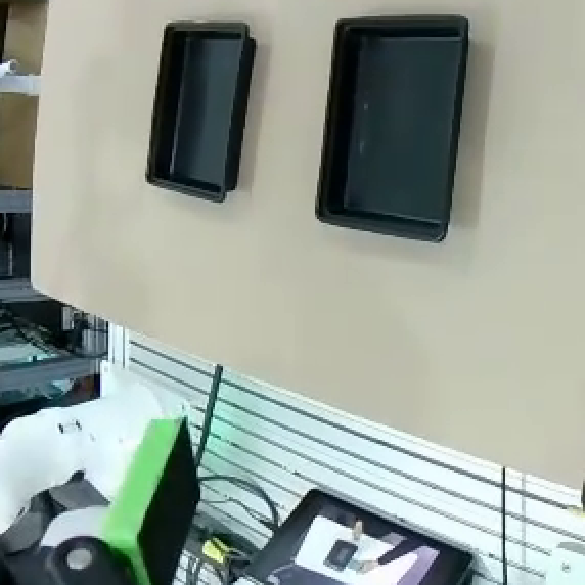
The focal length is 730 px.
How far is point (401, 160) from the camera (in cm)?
65.7
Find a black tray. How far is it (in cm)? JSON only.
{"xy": [395, 66], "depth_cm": 65.6}
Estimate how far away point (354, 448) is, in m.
0.882
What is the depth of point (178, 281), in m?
0.850
